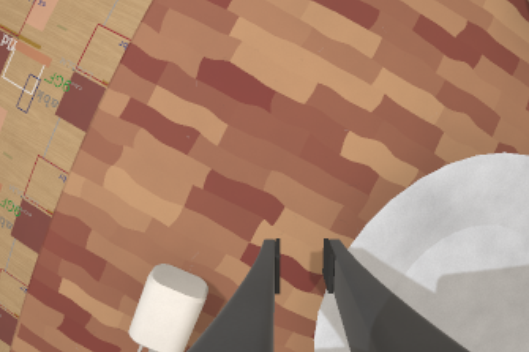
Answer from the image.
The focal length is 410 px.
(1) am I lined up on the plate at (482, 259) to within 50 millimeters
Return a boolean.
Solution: false
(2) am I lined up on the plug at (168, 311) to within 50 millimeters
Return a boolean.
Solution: false
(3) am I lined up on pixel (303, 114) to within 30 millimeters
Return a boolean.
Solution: false
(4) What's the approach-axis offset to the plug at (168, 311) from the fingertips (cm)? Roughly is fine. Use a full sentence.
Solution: Moving straight along its axis, the tool tip reaches the level of the plug at (168, 311) after 2 centimeters.
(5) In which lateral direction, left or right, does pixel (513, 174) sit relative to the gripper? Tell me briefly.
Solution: To reach pixel (513, 174), the hand has to go right.
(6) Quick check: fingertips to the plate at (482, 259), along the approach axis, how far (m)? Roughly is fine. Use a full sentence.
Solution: The fingertips would come level with the plate at (482, 259) after a forward move of 0.05 meters.
